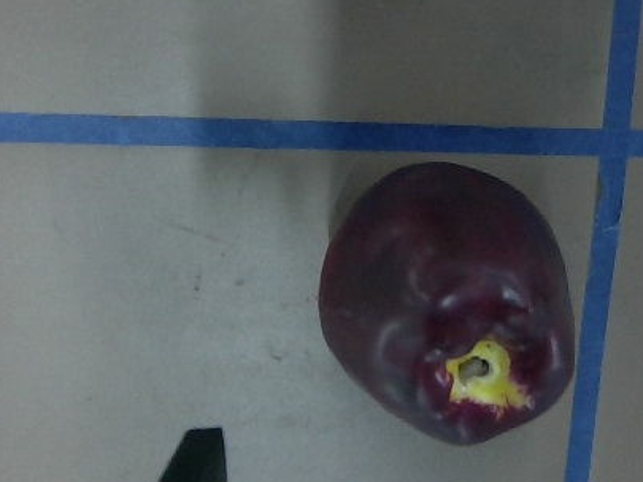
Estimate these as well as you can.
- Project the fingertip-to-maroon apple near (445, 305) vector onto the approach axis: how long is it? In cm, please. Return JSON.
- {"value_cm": 3.2}
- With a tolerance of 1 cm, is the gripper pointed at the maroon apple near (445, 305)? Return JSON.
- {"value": false}
